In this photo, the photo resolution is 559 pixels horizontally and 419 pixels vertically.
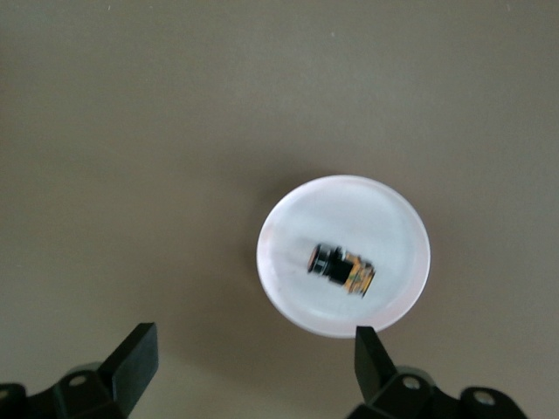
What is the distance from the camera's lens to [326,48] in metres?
0.34

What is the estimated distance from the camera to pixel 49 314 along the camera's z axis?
0.46 metres

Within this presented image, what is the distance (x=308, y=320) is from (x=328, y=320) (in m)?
0.02

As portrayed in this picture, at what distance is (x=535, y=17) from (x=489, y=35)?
0.04 m

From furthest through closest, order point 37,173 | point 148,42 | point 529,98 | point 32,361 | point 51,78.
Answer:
point 32,361, point 37,173, point 51,78, point 148,42, point 529,98

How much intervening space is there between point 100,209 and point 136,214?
0.161ft

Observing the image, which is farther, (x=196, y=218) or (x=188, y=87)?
(x=196, y=218)

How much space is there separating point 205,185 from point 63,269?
0.23m

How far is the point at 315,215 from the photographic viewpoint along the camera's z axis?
0.38 meters

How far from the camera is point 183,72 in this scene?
0.36 metres

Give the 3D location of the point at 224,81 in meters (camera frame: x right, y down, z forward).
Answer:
(-0.062, -0.138, 0.361)

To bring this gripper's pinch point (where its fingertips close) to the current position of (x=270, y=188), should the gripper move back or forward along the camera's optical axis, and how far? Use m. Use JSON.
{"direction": "forward", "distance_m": 0.216}

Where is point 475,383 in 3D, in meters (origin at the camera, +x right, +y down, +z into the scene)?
(0.229, 0.204, 0.396)

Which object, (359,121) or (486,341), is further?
(486,341)

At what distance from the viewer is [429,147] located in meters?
0.35

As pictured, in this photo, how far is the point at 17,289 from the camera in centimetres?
46.0

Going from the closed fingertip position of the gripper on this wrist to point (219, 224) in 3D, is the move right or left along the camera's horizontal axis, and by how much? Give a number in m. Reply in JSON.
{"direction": "left", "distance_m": 0.062}

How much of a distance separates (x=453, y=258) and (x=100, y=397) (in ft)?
1.19

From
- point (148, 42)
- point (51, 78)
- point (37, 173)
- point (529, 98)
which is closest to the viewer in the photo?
point (529, 98)

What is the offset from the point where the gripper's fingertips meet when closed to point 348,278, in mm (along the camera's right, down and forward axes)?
(81, 12, 194)

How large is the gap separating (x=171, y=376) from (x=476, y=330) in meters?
0.39

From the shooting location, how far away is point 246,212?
1.278 ft

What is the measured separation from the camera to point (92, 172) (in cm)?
40.6

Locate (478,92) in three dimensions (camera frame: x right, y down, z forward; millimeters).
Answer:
(193, -117, 329)

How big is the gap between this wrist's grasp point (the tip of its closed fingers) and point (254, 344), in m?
0.28

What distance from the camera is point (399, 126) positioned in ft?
1.14
